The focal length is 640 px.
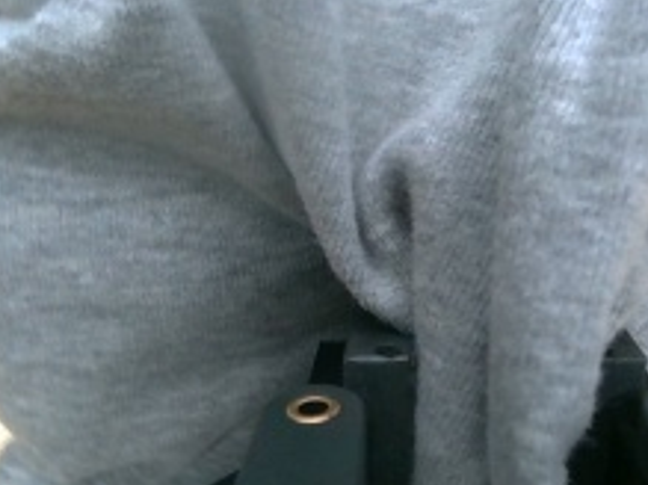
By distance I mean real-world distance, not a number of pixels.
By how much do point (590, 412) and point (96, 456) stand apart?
71mm

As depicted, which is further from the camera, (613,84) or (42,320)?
(42,320)

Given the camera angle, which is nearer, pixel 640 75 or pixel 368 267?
pixel 640 75

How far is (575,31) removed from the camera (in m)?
0.071

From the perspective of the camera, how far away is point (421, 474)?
81 millimetres

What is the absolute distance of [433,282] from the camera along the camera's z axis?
0.267ft

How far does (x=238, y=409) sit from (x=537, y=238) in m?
0.054

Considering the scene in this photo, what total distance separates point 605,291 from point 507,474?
0.025m

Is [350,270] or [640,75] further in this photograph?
[350,270]

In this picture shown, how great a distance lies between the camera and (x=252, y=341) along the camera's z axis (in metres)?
0.102

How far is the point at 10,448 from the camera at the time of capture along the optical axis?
4.59 inches

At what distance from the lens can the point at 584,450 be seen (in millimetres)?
77

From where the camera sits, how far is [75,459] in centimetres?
9.8

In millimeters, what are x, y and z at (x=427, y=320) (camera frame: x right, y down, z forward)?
(14, 10, 82)

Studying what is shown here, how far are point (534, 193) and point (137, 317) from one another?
0.194ft

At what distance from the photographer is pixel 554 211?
0.071 m

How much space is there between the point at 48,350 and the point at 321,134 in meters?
0.050

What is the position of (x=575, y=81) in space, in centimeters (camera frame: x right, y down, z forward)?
(2.8, -1.8, 7.0)

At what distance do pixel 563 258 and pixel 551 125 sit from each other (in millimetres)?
15

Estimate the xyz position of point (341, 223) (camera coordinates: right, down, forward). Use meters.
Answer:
(0.003, -0.003, 0.089)

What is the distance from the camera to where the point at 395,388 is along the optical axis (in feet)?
0.264
